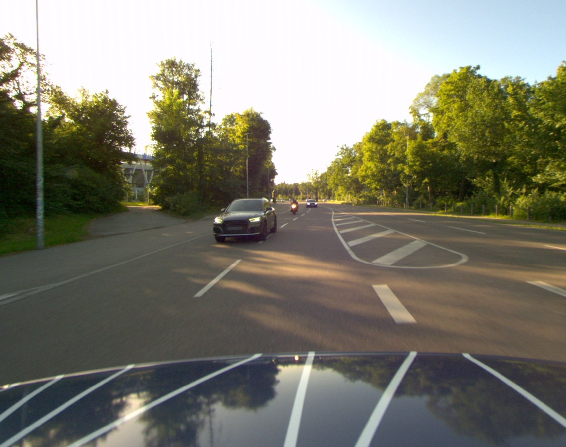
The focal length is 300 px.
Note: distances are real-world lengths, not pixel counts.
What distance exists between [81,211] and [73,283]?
62.9 feet

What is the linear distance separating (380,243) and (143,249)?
8516mm

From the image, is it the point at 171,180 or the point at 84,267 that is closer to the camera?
the point at 84,267

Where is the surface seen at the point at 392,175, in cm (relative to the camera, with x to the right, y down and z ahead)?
(1786, -770, 4656)

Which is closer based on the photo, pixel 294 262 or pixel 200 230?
pixel 294 262

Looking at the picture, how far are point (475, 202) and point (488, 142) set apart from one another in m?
6.27

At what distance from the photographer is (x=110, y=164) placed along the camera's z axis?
3129 cm

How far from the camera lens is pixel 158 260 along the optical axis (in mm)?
9491

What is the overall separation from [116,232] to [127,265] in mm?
10268

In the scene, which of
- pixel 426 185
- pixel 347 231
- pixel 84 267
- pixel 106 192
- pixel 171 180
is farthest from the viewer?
pixel 426 185

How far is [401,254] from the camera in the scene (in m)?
8.39

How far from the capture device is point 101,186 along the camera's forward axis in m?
24.8

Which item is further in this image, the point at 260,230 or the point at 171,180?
the point at 171,180

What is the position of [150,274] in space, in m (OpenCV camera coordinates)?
(-3.09, 1.18, 7.60)

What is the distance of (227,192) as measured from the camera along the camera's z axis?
120 feet

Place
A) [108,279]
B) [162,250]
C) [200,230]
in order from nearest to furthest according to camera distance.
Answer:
[108,279] → [162,250] → [200,230]

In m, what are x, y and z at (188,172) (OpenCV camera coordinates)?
(-8.97, -4.98, 30.01)

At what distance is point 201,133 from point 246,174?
14676 mm

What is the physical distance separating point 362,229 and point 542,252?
7765 mm

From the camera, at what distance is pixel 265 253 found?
9677mm

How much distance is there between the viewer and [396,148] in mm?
47969

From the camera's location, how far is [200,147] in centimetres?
3094

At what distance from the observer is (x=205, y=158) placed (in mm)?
31225
